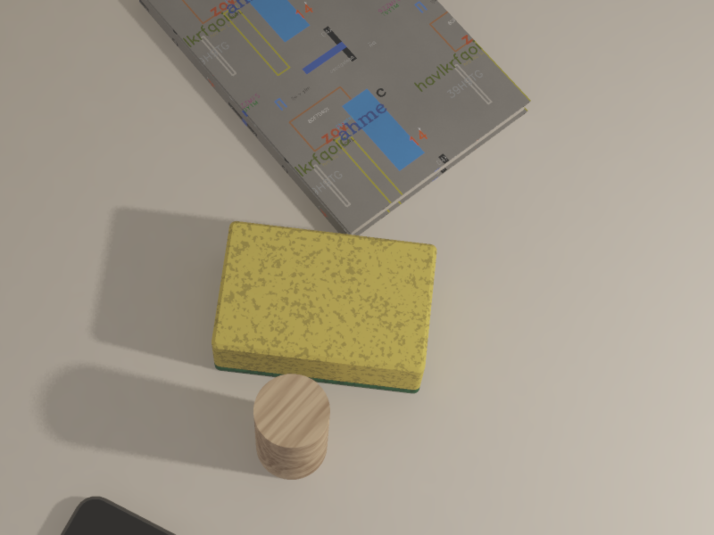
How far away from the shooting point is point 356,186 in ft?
2.797

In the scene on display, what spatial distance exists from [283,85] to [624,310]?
223 millimetres

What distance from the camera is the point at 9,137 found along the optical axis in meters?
0.870

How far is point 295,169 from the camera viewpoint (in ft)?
2.804

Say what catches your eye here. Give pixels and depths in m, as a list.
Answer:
- cylinder (291, 426): 0.751 m

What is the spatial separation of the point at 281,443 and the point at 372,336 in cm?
8.0

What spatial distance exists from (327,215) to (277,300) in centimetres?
7.4

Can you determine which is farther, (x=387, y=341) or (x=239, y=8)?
(x=239, y=8)

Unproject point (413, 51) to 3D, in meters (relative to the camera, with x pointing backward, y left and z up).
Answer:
(-0.884, -0.032, 0.121)

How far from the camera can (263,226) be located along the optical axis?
0.814 m

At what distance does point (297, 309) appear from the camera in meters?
0.798

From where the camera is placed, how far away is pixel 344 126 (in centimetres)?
86.6

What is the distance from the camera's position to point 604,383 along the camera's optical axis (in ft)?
2.726

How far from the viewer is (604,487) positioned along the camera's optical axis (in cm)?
81.0

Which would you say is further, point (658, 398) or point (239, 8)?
point (239, 8)

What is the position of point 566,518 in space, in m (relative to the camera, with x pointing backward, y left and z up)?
(-0.804, -0.106, -0.127)

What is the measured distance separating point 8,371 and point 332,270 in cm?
17.7
